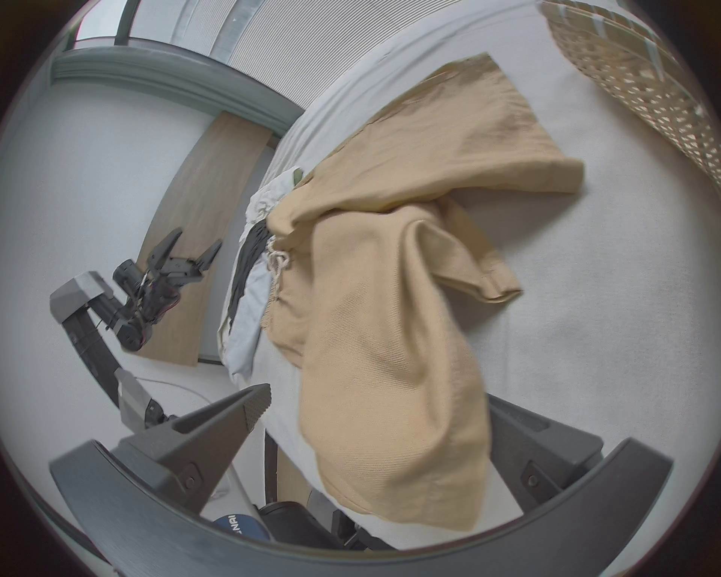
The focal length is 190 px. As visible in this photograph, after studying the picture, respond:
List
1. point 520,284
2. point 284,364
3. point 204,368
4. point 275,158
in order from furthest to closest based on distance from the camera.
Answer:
1. point 275,158
2. point 204,368
3. point 284,364
4. point 520,284

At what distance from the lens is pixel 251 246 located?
1.665ft

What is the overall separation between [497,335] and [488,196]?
0.10m

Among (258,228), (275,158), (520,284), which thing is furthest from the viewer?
(275,158)

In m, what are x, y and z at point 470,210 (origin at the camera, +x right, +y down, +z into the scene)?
(0.087, -0.062, 0.133)

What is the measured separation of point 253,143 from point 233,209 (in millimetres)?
504

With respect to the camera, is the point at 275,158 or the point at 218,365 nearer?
the point at 218,365

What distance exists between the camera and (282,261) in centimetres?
33.7

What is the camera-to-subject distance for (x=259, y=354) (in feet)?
1.25

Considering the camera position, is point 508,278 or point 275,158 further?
point 275,158

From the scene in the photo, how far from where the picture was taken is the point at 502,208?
0.11 meters

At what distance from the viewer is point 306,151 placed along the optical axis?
49.2 centimetres

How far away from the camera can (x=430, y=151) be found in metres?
0.12

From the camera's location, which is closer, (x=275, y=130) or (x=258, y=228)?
(x=258, y=228)

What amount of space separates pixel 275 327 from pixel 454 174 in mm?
310

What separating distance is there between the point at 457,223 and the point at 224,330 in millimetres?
881

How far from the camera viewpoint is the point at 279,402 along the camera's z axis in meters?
0.28

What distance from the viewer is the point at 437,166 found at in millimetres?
105

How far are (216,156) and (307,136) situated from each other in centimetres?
76.7

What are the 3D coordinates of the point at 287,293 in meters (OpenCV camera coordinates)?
(-0.117, 0.006, 0.303)

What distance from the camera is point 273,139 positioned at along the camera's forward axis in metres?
1.07

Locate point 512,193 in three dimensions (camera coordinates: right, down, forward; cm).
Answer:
(11.1, -7.0, 10.8)
